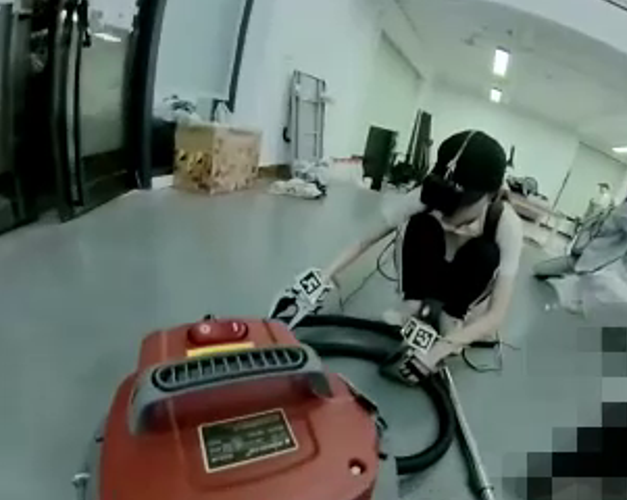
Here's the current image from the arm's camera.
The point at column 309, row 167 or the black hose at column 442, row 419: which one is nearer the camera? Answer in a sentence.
The black hose at column 442, row 419 is closer to the camera.
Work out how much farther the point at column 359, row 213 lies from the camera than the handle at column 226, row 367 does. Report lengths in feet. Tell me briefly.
8.5 ft, approximately.
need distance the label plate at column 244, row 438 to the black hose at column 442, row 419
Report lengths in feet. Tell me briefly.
2.4 ft
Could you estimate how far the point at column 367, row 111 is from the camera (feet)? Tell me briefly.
Roughly 16.7 ft.
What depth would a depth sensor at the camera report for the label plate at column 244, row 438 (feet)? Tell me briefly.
Estimated at 0.6 ft.
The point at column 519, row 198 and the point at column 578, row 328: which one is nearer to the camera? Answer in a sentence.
The point at column 578, row 328 is nearer.
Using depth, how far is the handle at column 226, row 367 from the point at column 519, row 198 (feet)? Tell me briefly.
Looks like 13.7 ft.
